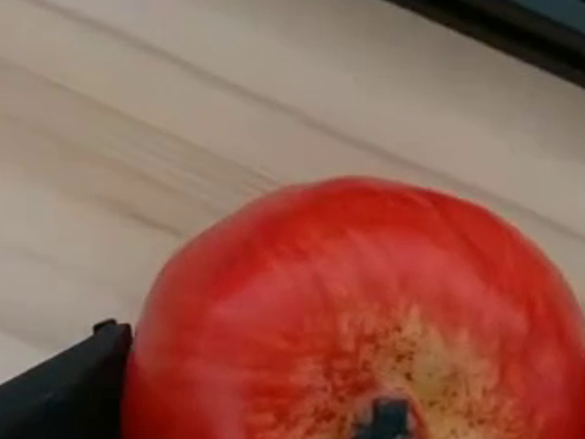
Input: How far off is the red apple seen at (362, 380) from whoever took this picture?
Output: 0.075m
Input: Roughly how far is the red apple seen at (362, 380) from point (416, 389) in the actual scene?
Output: 0.007m
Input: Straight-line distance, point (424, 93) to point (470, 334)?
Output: 0.091m
